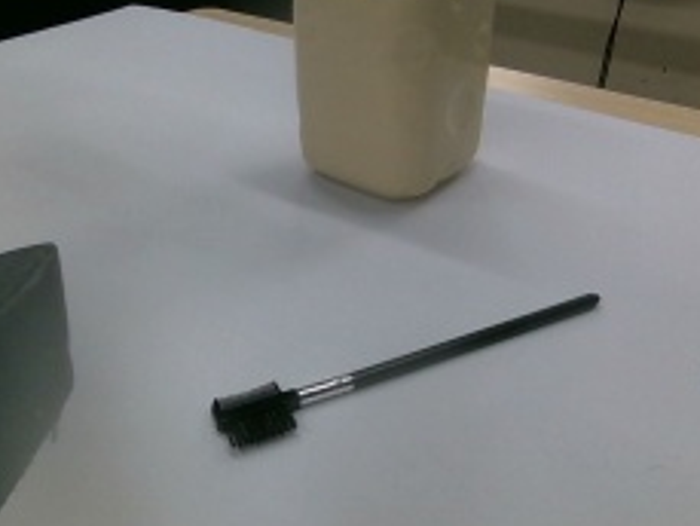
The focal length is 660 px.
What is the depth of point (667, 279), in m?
0.287
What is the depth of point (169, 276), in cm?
29.9
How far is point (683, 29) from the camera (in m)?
1.352
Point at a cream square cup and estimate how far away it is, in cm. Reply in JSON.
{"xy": [389, 4], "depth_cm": 29.0}
